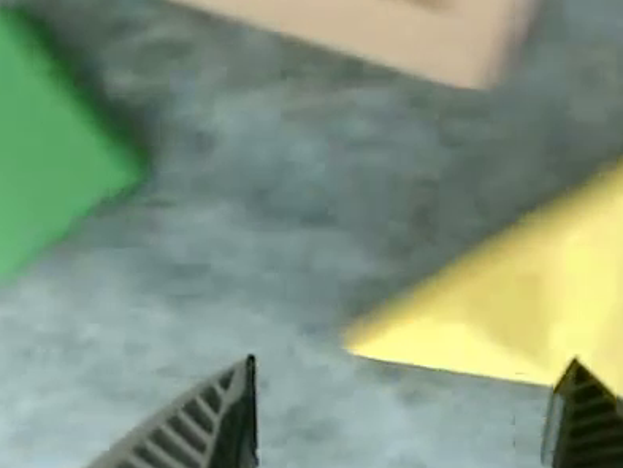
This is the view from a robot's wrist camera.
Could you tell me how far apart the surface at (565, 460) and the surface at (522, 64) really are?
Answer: 76 millimeters.
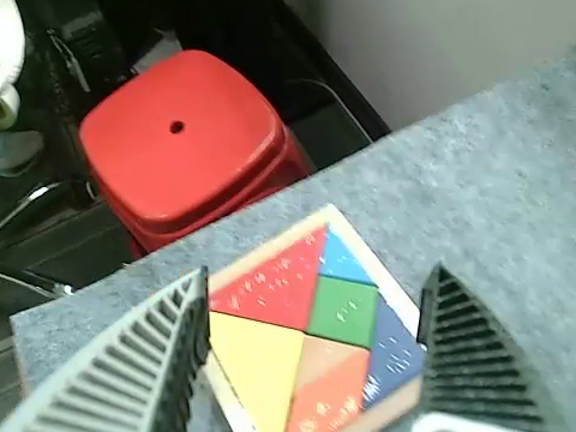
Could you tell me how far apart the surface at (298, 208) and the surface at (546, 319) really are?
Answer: 133 millimeters.
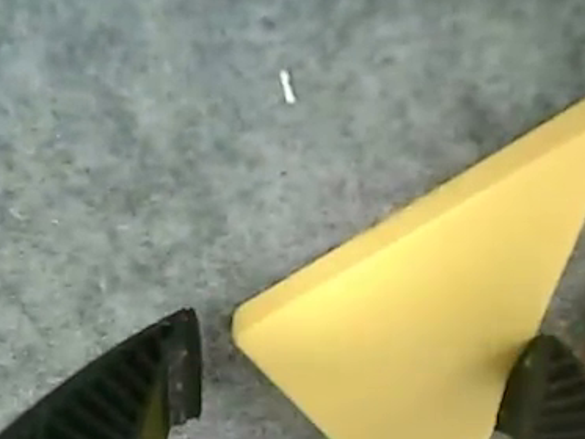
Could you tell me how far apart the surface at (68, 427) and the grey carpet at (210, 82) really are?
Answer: 56 millimeters.
